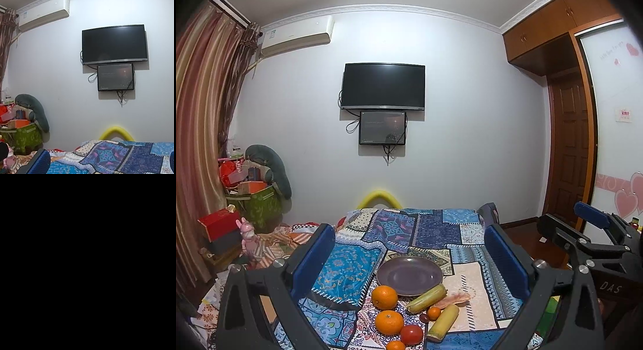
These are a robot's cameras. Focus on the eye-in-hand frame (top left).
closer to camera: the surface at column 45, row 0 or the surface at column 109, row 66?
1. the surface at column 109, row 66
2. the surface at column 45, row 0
1
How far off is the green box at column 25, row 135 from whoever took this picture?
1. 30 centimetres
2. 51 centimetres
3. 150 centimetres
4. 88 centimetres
3
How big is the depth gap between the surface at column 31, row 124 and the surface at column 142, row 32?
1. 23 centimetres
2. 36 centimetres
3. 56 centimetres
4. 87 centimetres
1
